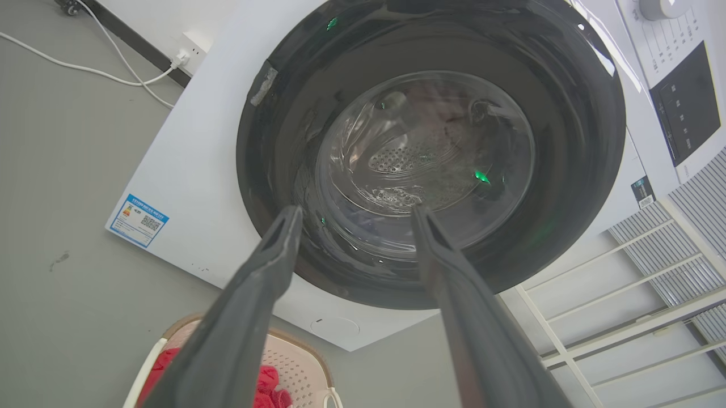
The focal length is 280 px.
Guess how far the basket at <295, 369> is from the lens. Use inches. approx. 20.3in
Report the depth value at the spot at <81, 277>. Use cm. approx. 44.1cm
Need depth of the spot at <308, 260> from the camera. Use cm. approx. 45.6cm
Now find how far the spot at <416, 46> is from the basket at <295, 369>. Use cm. approx. 56.4cm
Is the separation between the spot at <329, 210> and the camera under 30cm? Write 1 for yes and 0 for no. 0
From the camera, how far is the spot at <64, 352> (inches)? approx. 14.7in
